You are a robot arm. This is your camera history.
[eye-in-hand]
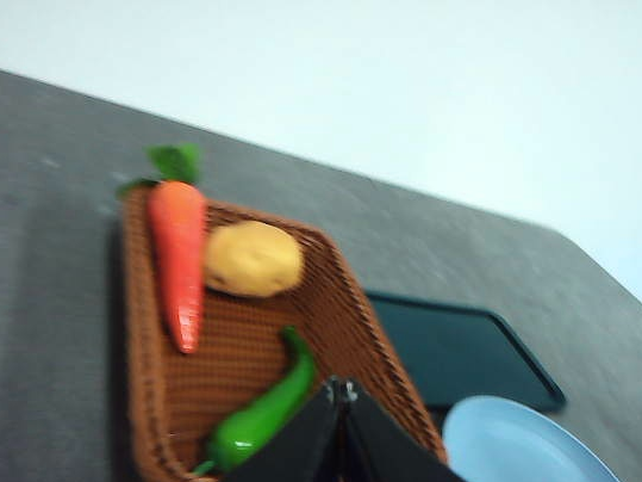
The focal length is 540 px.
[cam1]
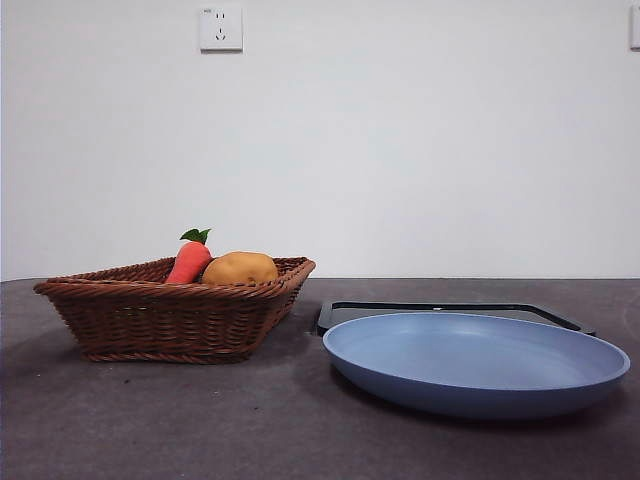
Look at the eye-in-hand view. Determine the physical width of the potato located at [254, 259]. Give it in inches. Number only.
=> 3.3
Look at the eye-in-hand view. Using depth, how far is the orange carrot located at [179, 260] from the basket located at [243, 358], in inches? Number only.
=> 3.5
